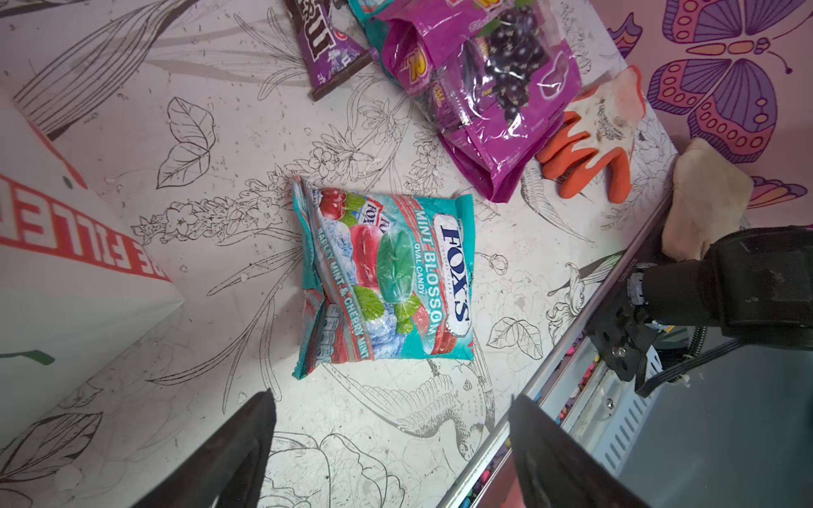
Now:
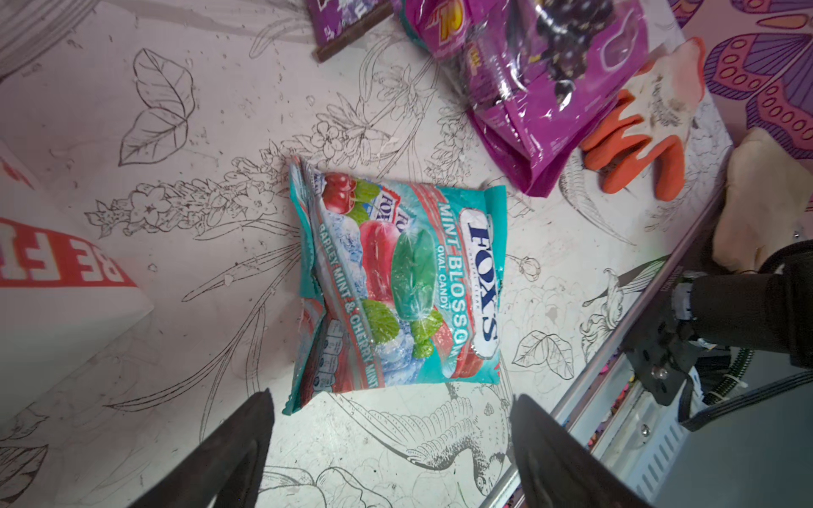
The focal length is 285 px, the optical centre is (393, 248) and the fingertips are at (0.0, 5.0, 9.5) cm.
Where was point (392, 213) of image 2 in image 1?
[376, 218]
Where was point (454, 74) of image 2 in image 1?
[423, 106]
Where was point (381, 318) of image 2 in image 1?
[369, 301]
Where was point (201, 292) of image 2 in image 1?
[222, 287]
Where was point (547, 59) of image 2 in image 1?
[496, 93]
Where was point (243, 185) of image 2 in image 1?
[254, 201]
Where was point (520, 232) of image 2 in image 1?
[488, 233]
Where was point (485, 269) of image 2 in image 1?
[456, 263]
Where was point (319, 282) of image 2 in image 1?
[319, 275]
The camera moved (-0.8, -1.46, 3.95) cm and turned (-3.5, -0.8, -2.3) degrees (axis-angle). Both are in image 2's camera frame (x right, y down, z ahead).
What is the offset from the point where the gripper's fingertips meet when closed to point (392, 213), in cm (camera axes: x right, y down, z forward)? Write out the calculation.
In image 1: (376, 218)
Lens distortion: small
With the camera's turn undone = (376, 218) rotated by (3.5, 0.8, 2.3) degrees = (381, 200)
Disparity in y = 200 - 213 = -13 px
Pixels from centre = 200 - 248 = -48 px
Depth = (focal length · move down - pixels from centre · move ahead) / disparity = (285 · (-1.46) - (-48) · 3.95) / (-13) = (-416.1 - (-189.6)) / (-13) = -226.5 / (-13) = 17.4 cm
Right of the camera = (x - centre x) · depth / focal length = (392 - 393) · 17.4 / 285 = -0.1 cm
Down from the camera = (y - centre y) · depth / focal length = (213 - 248) · 17.4 / 285 = -2.1 cm
Offset = (right, down, depth) - fingertips = (-0.1, -2.1, 17.4) - (0.0, 5.0, 9.5) = (-0.1, -7.1, 7.9) cm
Is that point where the fingertips would close? no
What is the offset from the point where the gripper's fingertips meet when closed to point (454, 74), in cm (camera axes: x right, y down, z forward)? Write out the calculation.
In image 1: (423, 106)
Lens distortion: small
With the camera's turn undone = (423, 106) rotated by (3.5, 0.8, 2.3) degrees = (434, 85)
Disparity in x = 434 - 454 = -20 px
Pixels from centre = 434 - 393 = 41 px
Depth = (focal length · move right - pixels from centre · move ahead) / disparity = (285 · (-0.8) - 41 · 3.95) / (-20) = (-228 - 161.95) / (-20) = -389.95 / (-20) = 19.5 cm
Right of the camera ≈ 4.2 cm
Down from the camera ≈ -11.2 cm
Offset = (right, down, depth) - fingertips = (4.2, -11.2, 19.5) - (0.0, 5.0, 9.5) = (4.2, -16.2, 10.0) cm
Is that point where the fingertips would close? no
